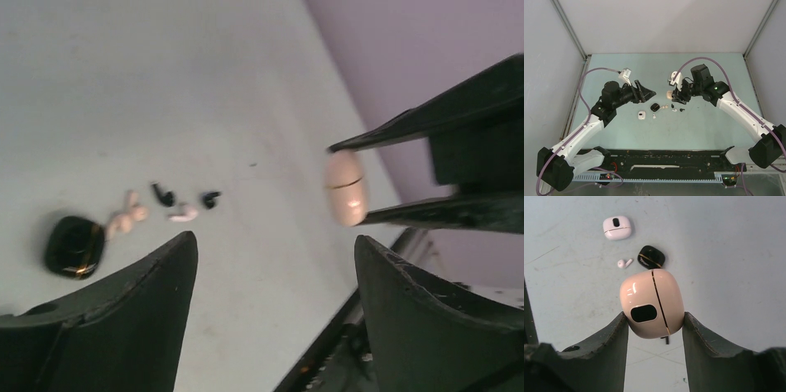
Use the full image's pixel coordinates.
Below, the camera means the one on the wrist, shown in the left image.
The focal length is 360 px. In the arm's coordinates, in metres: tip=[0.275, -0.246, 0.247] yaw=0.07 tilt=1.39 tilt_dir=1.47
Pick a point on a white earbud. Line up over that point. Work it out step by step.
White earbud: at (186, 214)
Where the gripper would land: (88, 306)
Error right in the picture ~ 0.078 m
Error up in the picture ~ 0.107 m
Picture right, in the arm's axes = (cos(yaw), sin(yaw)) = (cos(0.07), sin(0.07)) = (0.998, 0.070)
Picture up, in the arm's axes = (-sin(yaw), cos(yaw)) = (-0.070, 0.998)
Move = error right * picture right + error up * picture up = 0.078 * (0.998, 0.070) + 0.107 * (-0.070, 0.998) = (0.070, 0.112) m
Target = tip + move = (0.275, -0.246) + (0.070, 0.112) = (0.345, -0.134) m
Distance to move = sqrt(0.070**2 + 0.112**2) = 0.132 m
Lined up before the move (within 0.02 m)? 0.132 >= 0.02, so no
